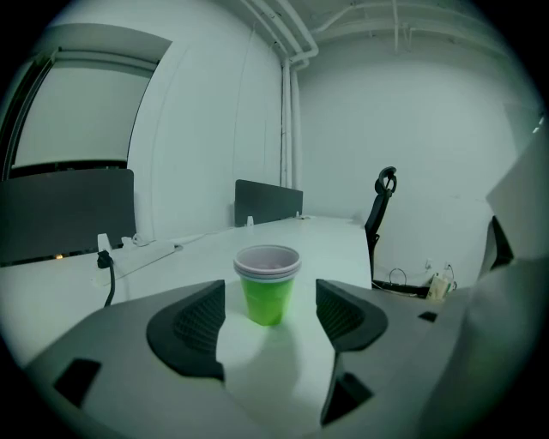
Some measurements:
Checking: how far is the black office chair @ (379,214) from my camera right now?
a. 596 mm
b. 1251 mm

a. 596 mm

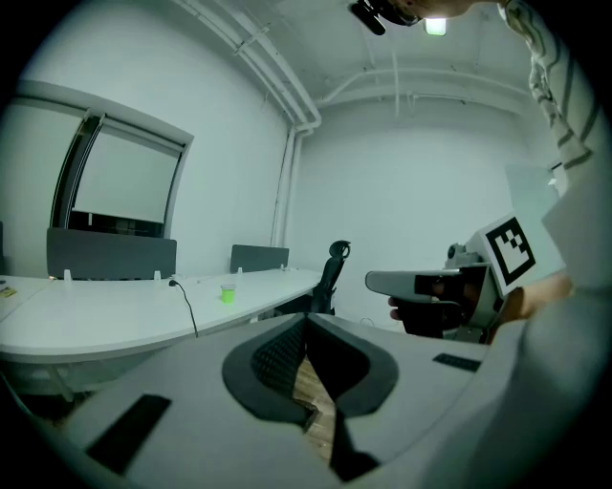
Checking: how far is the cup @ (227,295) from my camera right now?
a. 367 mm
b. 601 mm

b. 601 mm

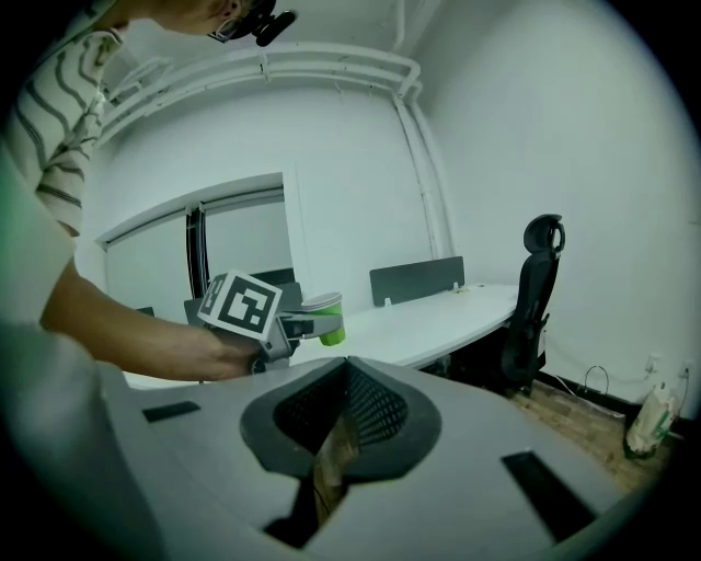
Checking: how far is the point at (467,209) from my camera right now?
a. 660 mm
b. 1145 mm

b. 1145 mm

